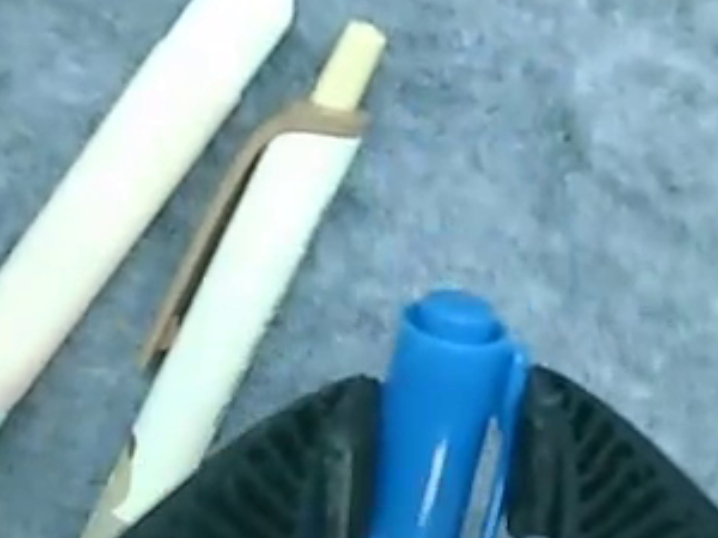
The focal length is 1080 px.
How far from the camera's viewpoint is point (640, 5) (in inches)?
5.19

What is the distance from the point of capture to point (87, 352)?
16.1 centimetres

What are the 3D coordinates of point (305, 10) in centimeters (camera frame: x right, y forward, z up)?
(-0.7, 13.8, 3.3)

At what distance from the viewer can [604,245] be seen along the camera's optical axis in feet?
0.470

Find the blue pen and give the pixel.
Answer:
[417, 486]

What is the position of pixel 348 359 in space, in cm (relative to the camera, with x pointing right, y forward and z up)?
(-0.1, 15.5, -1.3)

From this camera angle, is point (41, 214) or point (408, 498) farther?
point (41, 214)

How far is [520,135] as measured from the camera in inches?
5.50

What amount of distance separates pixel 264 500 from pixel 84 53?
6.9 cm

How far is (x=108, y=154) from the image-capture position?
14.1cm

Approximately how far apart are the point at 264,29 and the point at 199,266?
0.035 metres

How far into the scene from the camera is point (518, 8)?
13.4cm

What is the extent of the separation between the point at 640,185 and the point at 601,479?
0.046 m

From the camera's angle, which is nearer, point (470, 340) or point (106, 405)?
point (470, 340)

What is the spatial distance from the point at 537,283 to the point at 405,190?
0.022 metres

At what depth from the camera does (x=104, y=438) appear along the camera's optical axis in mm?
166

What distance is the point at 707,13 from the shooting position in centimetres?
13.1

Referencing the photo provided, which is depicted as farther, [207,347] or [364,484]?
[207,347]
